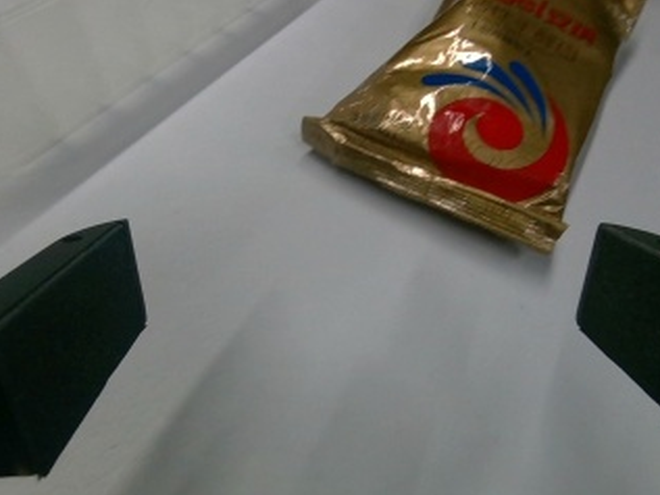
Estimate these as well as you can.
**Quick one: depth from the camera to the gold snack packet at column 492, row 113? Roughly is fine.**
~6 in

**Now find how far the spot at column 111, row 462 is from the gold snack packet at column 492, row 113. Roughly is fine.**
~6 in

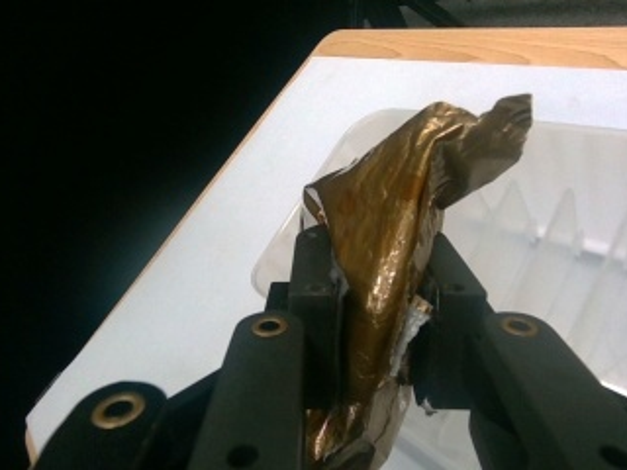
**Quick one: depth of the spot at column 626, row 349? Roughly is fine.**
~8 in

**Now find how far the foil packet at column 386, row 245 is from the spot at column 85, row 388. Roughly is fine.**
~17 in

